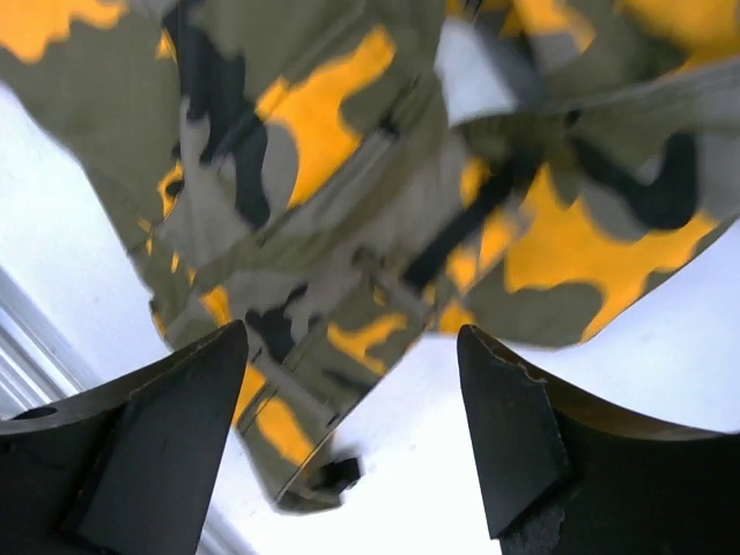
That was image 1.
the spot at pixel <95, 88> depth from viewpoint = 27.1 centimeters.
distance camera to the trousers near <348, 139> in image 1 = 25.4 centimeters.
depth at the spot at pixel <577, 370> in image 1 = 34.2 centimeters.
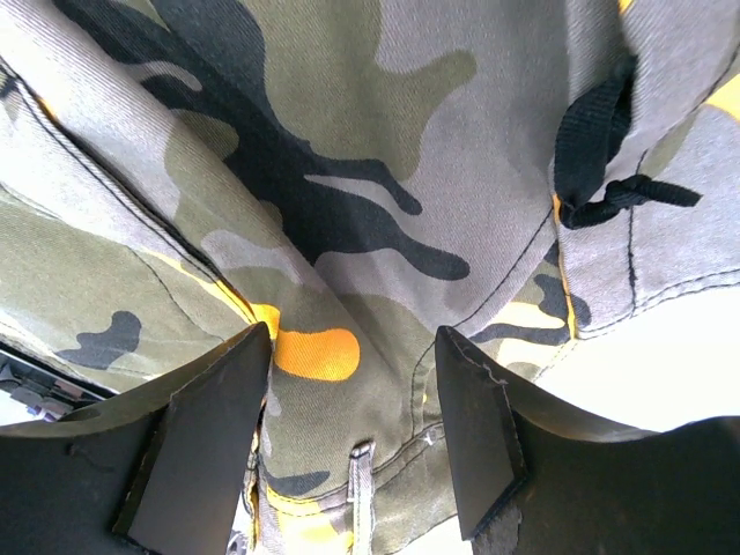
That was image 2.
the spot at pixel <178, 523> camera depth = 8.0 centimeters.
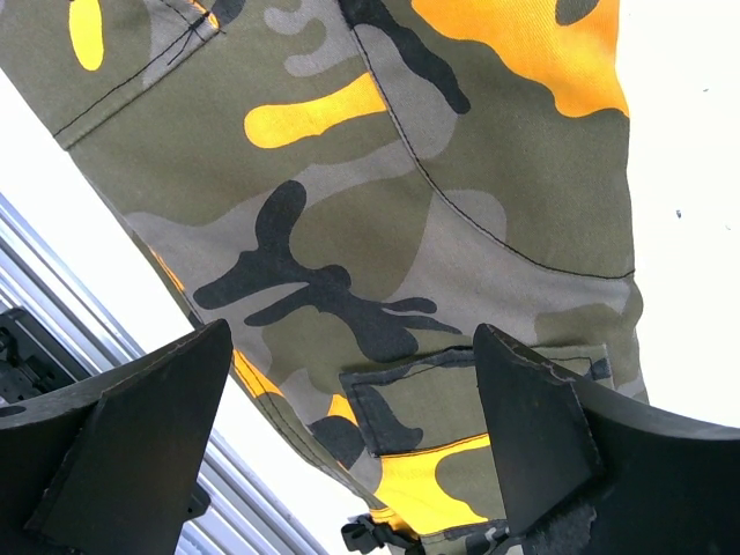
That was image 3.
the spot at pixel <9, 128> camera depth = 23.7 centimeters.
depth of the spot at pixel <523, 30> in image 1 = 25.8 centimeters.
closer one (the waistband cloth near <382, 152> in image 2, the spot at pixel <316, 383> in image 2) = The waistband cloth near <382, 152> in image 2.
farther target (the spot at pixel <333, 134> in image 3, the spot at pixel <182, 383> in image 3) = The spot at pixel <333, 134> in image 3.
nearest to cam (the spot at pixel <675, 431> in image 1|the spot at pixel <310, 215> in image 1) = The spot at pixel <675, 431> in image 1.
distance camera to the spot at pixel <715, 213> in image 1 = 24.4 centimeters.
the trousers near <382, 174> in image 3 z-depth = 19.8 centimeters.
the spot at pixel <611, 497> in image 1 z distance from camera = 5.7 centimeters.
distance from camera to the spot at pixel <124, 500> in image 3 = 8.6 centimeters.
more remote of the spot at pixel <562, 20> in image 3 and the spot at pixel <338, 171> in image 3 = The spot at pixel <338, 171> in image 3.
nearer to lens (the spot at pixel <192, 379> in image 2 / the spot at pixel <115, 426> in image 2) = The spot at pixel <115, 426> in image 2.
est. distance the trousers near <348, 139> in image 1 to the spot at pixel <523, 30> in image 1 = 11.9 centimeters.
